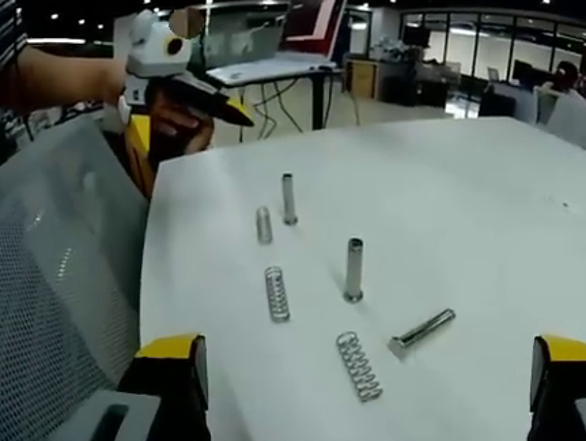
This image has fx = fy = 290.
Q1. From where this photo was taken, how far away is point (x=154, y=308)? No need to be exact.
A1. The range from the camera to point (x=154, y=308) is 9 inches.

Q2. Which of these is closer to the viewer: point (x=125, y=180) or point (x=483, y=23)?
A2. Of point (x=125, y=180) and point (x=483, y=23), the camera is closer to point (x=125, y=180).

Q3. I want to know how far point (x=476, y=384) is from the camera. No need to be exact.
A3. The distance from the camera to point (x=476, y=384) comes out to 6 inches.

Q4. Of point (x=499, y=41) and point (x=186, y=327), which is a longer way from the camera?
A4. Seen from the camera, of point (x=499, y=41) and point (x=186, y=327) the further one is point (x=499, y=41).

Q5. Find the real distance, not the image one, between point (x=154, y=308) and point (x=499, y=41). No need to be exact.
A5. The real-world distance between point (x=154, y=308) and point (x=499, y=41) is approximately 238 inches.

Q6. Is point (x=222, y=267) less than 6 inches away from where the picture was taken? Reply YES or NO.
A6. NO

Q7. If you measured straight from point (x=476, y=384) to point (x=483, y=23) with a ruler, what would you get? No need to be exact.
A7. The 3D distance between point (x=476, y=384) and point (x=483, y=23) comes to 242 inches.

